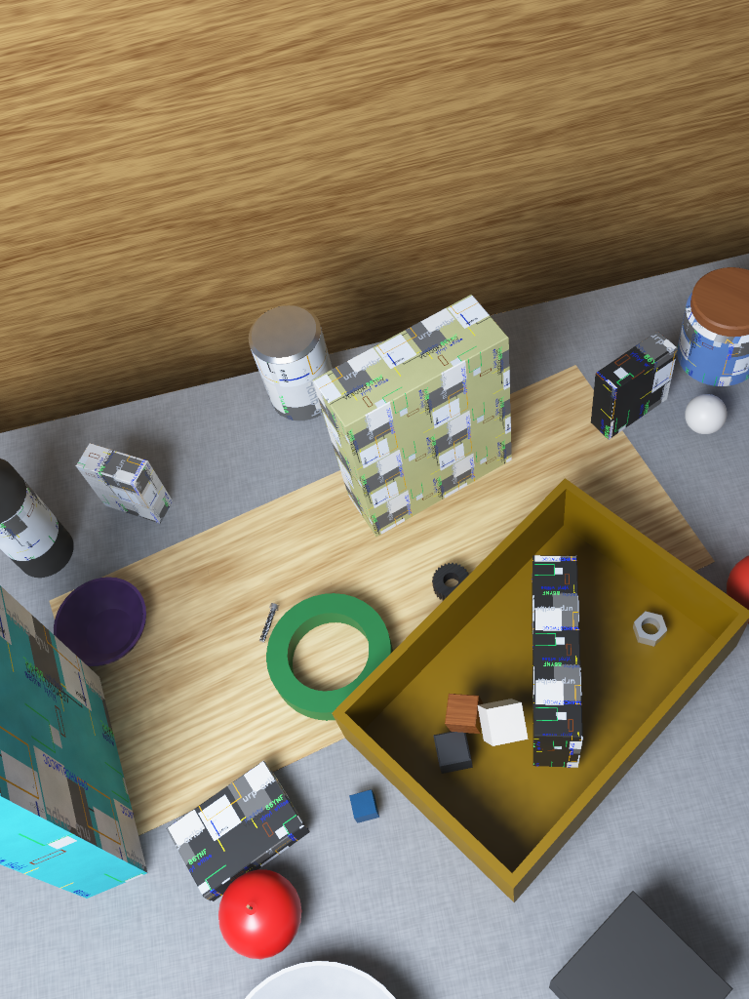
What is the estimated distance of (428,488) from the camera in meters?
0.988

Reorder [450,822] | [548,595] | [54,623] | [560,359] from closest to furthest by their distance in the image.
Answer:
[450,822], [548,595], [54,623], [560,359]

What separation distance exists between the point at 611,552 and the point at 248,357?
68.8 centimetres

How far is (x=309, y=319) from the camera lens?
1017 millimetres

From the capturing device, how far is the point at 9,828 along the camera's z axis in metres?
0.681

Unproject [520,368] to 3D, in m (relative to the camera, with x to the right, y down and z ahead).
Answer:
(0.156, -0.141, 1.089)

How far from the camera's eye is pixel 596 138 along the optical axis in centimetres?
122.7

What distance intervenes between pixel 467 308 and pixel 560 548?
252mm

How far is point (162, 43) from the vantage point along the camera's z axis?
1.013 m

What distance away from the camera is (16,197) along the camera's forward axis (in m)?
1.137

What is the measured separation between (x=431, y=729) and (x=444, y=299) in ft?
2.335

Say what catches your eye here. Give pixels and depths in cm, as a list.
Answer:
- cube (502, 722): 82.4 cm

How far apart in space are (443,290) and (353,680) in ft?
2.177

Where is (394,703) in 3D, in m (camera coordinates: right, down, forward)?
(0.018, 0.185, 0.921)

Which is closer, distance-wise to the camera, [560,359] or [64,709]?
[64,709]

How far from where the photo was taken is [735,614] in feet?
2.789

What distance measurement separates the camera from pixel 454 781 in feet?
2.885

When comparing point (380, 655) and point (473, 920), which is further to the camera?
point (380, 655)
